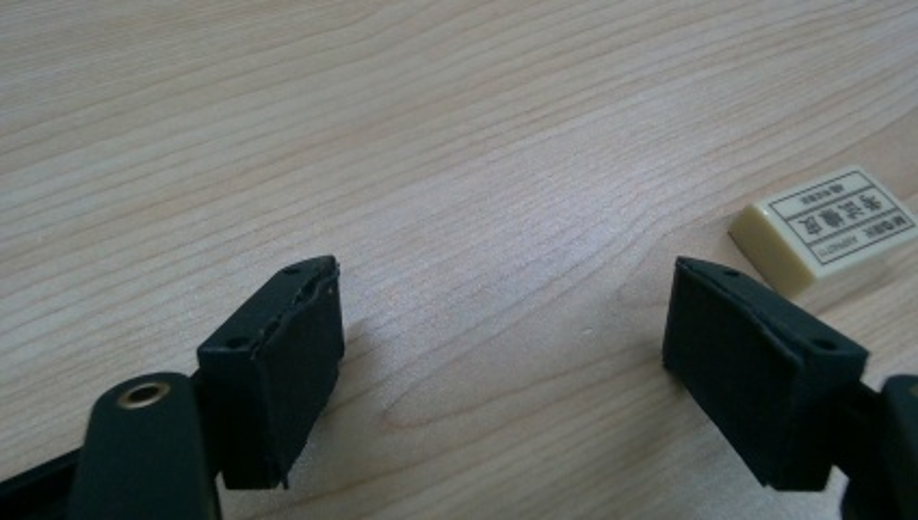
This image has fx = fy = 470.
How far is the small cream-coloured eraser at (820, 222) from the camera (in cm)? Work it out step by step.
True size ≈ 2.3 cm
Edge pixels: (801, 184), (847, 275)
Apparent size = √((847 − 801)² + (275 − 184)²) = 102 px
Distance = focal length × true size / apparent size = 470 × 2.3 / 102 = 10.6 cm
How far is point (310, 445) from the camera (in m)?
0.098
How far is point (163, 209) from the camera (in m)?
0.125
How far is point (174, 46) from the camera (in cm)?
15.6
